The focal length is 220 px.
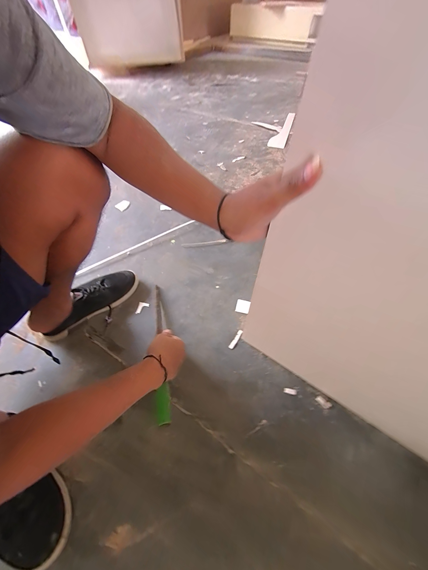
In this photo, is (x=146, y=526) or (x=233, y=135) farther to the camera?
(x=233, y=135)

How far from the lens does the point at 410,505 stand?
38.2cm

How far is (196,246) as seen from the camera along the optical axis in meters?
0.748

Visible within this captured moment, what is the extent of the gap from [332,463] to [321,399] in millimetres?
109

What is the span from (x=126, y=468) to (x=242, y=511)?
0.219 m

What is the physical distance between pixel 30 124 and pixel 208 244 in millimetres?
544

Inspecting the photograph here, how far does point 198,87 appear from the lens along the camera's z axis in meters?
1.771

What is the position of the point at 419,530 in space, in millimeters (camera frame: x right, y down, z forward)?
(341, 408, 362)

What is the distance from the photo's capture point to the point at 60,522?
35.0 centimetres

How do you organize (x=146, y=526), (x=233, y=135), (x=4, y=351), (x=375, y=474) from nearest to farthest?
(x=146, y=526) < (x=375, y=474) < (x=4, y=351) < (x=233, y=135)

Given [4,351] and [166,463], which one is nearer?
[166,463]

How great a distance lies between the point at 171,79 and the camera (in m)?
1.749

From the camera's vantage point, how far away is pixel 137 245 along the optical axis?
74.8 cm

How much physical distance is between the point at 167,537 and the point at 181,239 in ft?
2.318

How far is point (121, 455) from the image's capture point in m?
0.415

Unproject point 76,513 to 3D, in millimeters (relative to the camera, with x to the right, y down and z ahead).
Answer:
(-238, 398, 378)

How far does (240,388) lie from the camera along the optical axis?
491 millimetres

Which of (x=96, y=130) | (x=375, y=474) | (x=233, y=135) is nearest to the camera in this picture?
(x=96, y=130)

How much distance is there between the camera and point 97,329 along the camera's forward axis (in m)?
0.568

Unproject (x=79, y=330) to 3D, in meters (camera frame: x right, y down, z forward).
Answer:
(-0.347, 0.118, 0.562)

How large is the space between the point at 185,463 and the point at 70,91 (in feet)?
1.888

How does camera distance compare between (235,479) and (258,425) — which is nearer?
(235,479)

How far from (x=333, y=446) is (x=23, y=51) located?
702 mm
